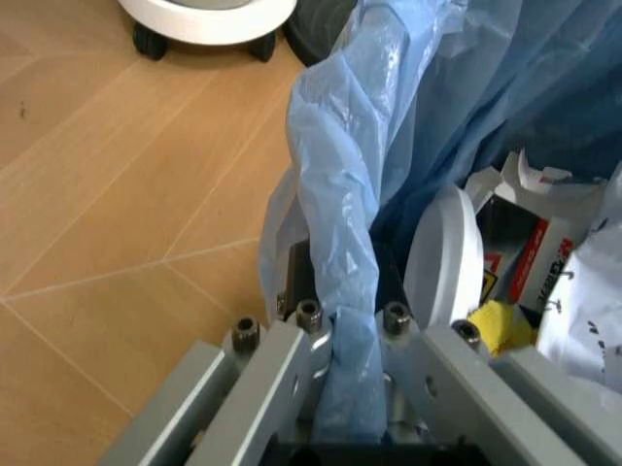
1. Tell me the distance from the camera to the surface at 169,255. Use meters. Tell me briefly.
About 0.48 m.
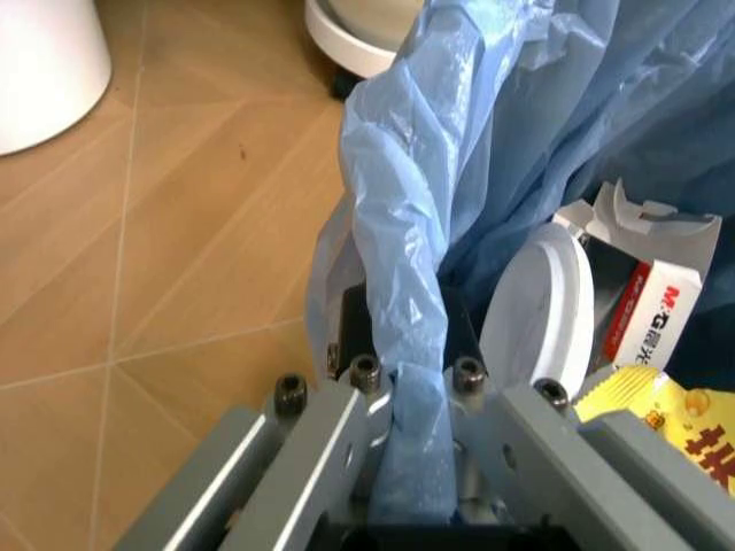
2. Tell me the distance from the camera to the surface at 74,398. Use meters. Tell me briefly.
About 0.45 m.
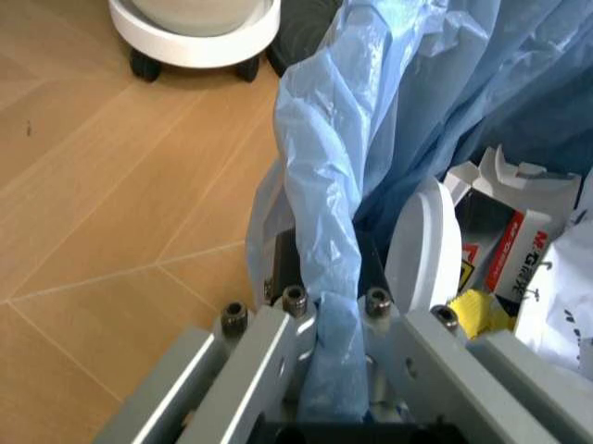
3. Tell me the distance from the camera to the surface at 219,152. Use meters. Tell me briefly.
About 0.61 m.
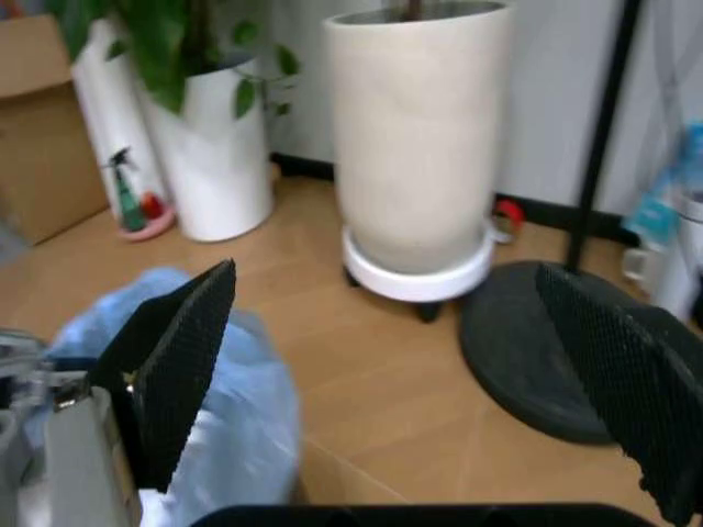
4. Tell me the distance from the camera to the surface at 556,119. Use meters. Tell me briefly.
About 1.01 m.
